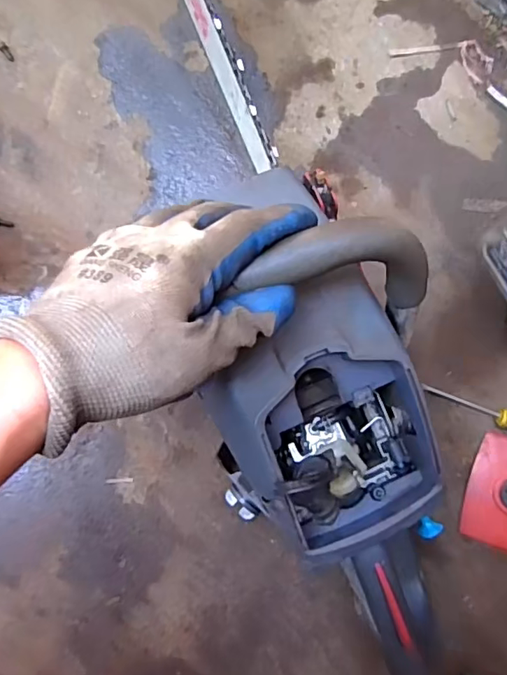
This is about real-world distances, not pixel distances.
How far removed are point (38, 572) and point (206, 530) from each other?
0.470 ft

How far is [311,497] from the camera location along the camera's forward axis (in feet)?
0.95

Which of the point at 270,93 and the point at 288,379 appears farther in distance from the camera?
the point at 270,93

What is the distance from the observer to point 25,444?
0.20m

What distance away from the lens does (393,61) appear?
499 mm

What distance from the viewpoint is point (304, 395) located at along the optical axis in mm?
349

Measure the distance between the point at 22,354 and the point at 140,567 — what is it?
1.113ft

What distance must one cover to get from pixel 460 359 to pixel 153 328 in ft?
1.30

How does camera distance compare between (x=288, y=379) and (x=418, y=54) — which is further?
(x=418, y=54)

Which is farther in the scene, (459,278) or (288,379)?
(459,278)

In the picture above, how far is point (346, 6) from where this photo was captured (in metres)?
0.49

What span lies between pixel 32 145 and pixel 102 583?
1.296ft

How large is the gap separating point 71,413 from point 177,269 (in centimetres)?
7.0

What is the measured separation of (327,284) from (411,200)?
24.4 centimetres

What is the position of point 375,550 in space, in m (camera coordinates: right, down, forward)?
(0.088, 0.152, 0.385)

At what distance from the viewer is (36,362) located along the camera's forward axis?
194mm

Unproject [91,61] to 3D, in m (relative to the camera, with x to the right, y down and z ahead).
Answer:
(-0.153, -0.260, 0.472)

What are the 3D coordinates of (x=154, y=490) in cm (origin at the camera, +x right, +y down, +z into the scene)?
(-8.8, 13.5, 47.9)

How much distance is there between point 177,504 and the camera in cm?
48.1

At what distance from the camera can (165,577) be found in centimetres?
47.7

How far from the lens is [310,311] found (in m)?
0.32
